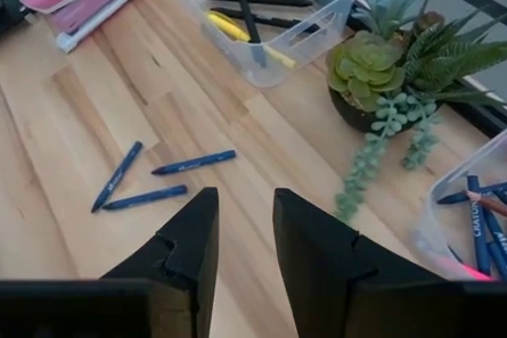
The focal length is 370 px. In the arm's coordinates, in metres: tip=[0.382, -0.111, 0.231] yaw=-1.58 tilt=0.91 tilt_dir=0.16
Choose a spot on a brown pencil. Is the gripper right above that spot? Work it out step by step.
Brown pencil: pixel (489, 204)
Going straight down, the gripper lands at: (285, 299)
Gap right in the image ≈ 0.168 m
Gap up in the image ≈ 0.064 m
Image right, in the arm's axes = (cos(yaw), sin(yaw)) = (cos(-1.58), sin(-1.58)) = (-0.009, -1.000)
Image up, in the arm's axes = (-sin(yaw), cos(yaw)) = (1.000, -0.009)
Move = gap right × image right + gap up × image up = 0.168 × (-0.009, -1.000) + 0.064 × (1.000, -0.009) = (0.062, -0.169) m
Goal = tip + move = (0.382, -0.111) + (0.062, -0.169) = (0.444, -0.280) m
Length of the move = √(0.062² + (-0.169)²) = 0.180 m
Lined up (within 0.02 m)? 0.180 ≥ 0.02, so no
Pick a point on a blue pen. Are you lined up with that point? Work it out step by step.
Blue pen: pixel (186, 165)
Going straight down, the gripper lands at: (285, 299)
Gap right in the image ≈ -0.088 m
Gap up in the image ≈ 0.128 m
Image right, in the arm's axes = (cos(yaw), sin(yaw)) = (cos(-1.58), sin(-1.58)) = (-0.009, -1.000)
Image up, in the arm's axes = (-sin(yaw), cos(yaw)) = (1.000, -0.009)
Move = gap right × image right + gap up × image up = -0.088 × (-0.009, -1.000) + 0.128 × (1.000, -0.009) = (0.129, 0.087) m
Goal = tip + move = (0.382, -0.111) + (0.129, 0.087) = (0.511, -0.024) m
Length of the move = √(0.129² + 0.087²) = 0.156 m
Lined up (within 0.02 m)? 0.156 ≥ 0.02, so no
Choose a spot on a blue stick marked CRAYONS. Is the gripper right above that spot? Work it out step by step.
Blue stick marked CRAYONS: pixel (178, 189)
Going straight down, the gripper lands at: (285, 299)
Gap right in the image ≈ -0.096 m
Gap up in the image ≈ 0.103 m
Image right, in the arm's axes = (cos(yaw), sin(yaw)) = (cos(-1.58), sin(-1.58)) = (-0.009, -1.000)
Image up, in the arm's axes = (-sin(yaw), cos(yaw)) = (1.000, -0.009)
Move = gap right × image right + gap up × image up = -0.096 × (-0.009, -1.000) + 0.103 × (1.000, -0.009) = (0.104, 0.095) m
Goal = tip + move = (0.382, -0.111) + (0.104, 0.095) = (0.486, -0.016) m
Length of the move = √(0.104² + 0.095²) = 0.141 m
Lined up (within 0.02 m)? 0.141 ≥ 0.02, so no
